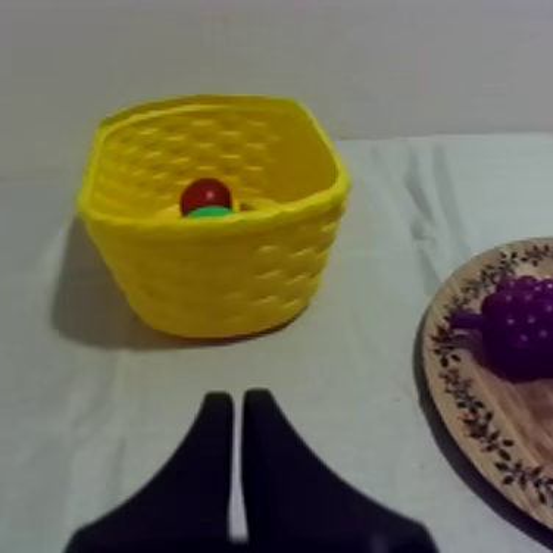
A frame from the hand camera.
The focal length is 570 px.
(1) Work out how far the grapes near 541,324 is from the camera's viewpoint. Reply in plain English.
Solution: The camera is 34.1 centimeters from the grapes near 541,324.
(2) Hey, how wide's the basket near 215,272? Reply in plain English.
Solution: About 17.6 centimeters.
